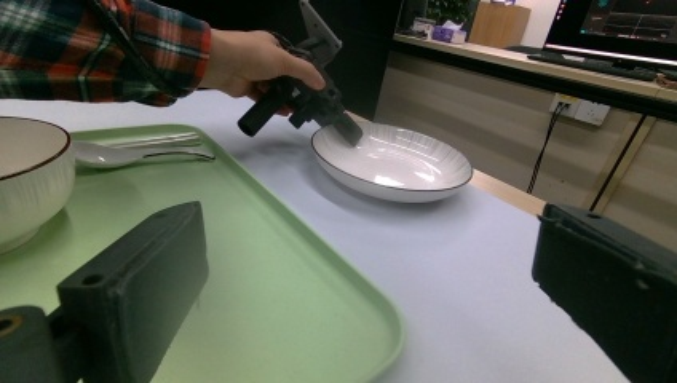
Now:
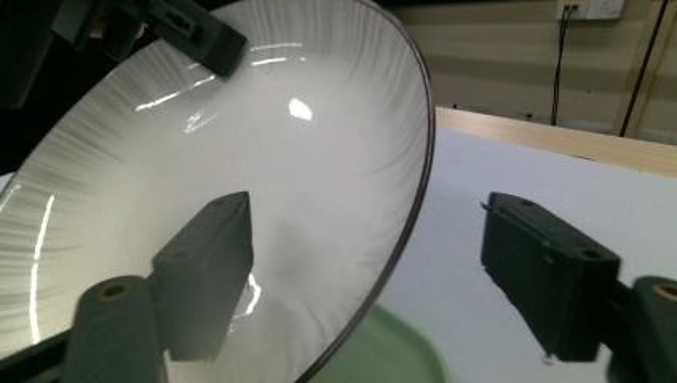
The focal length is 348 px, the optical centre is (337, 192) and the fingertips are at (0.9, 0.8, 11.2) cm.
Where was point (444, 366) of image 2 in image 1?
[402, 329]
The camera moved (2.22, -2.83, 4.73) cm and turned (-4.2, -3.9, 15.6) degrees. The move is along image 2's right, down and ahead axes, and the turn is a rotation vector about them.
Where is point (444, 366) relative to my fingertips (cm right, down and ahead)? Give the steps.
Match in image 1: (402, 329)
Lens distortion: small
With the camera's turn undone = (402, 329) rotated by (4.2, 3.9, -15.6) degrees = (456, 277)
Shift in y = 277 - 366 = -89 px
Pixels from centre = 277 - 192 = 85 px
Depth = (focal length × move down - pixels from centre × move ahead) / shift = (348 × (-2.83) - 85 × 4.73) / (-89) = (-984.84 - 402.05) / (-89) = -1386.89 / (-89) = 15.6 cm
Right of the camera = (x - centre x) × depth / focal length = (444 - 337) × 15.6 / 348 = 4.8 cm
Down from the camera = (y - centre y) × depth / focal length = (366 - 192) × 15.6 / 348 = 7.8 cm
From the fingertips = (right, down, depth) - fingertips = (4.8, 7.8, 15.6) - (0.9, 0.8, 11.2) = (3.9, 7.0, 4.4) cm
Would the fingertips close on that exact spot? no
